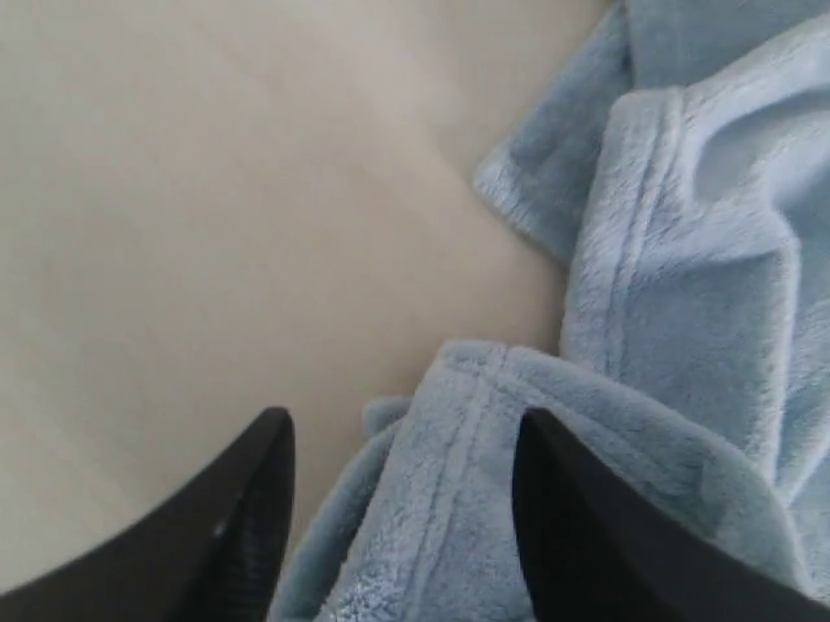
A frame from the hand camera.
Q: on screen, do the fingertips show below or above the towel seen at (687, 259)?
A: Below.
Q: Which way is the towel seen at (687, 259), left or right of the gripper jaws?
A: Right.
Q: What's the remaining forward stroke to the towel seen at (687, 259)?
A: 125 millimeters.
